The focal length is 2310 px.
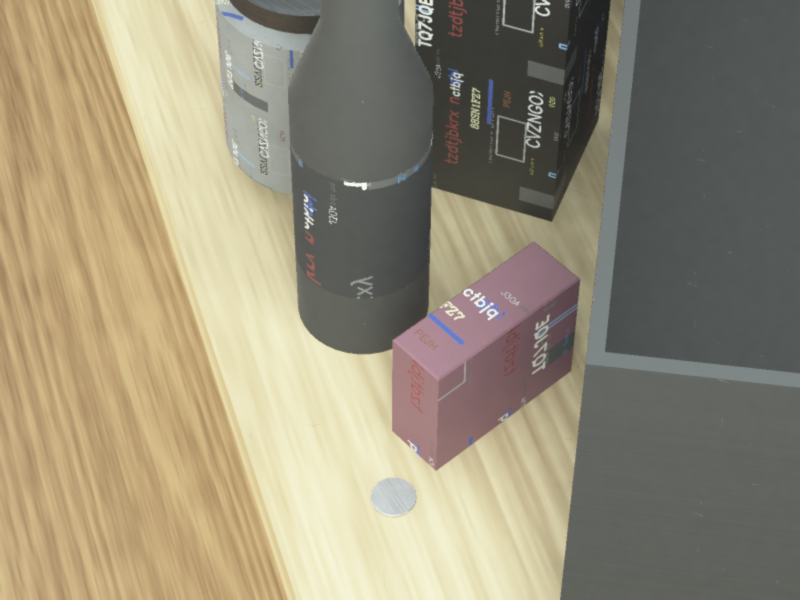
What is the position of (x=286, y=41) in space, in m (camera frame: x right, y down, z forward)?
(-0.050, -0.114, 1.018)

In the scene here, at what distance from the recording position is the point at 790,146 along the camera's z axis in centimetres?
111.8

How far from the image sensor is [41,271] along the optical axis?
193.8cm

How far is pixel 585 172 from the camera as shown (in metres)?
1.110

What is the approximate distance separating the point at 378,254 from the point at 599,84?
0.178 metres

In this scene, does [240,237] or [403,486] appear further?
[240,237]

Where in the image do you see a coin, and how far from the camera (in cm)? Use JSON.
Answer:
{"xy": [393, 497], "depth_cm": 98.9}

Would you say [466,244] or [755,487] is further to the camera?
[466,244]

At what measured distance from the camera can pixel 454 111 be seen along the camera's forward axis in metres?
1.057

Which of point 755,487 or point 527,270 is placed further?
point 527,270

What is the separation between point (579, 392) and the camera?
102.7 centimetres

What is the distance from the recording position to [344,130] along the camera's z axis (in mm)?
930

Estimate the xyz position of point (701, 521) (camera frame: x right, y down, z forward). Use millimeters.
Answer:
(107, 79, 820)

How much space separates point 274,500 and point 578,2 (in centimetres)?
25.1

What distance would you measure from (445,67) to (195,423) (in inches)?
33.36

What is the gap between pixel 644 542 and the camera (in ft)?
2.741

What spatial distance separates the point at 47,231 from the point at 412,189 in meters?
1.044

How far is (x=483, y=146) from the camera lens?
1.068 metres
